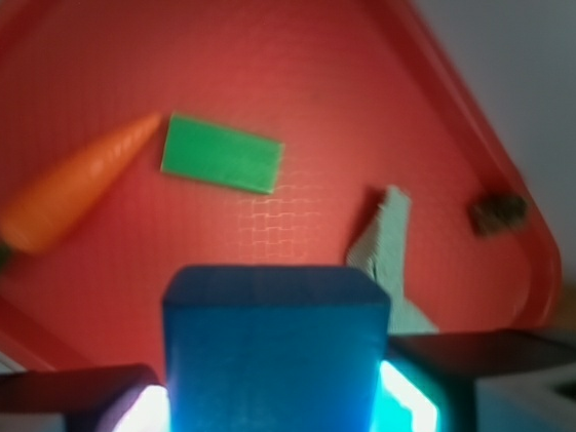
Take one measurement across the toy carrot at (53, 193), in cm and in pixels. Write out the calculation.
Actual span ≈ 2.6 cm
Edge pixels: (39, 177), (79, 221)
Apparent span = √((79 − 39)² + (221 − 177)²) = 59 px
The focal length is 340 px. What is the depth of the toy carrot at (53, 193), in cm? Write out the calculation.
Distance = focal length × actual span ÷ apparent span = 340 × 2.6 ÷ 59 = 15.0 cm
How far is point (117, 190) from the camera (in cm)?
16.8
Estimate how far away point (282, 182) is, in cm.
18.7
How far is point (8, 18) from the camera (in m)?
0.137
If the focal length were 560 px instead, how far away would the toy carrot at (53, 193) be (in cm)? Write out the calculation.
Distance = focal length × actual span ÷ apparent span = 560 × 2.6 ÷ 59 = 24.7 cm
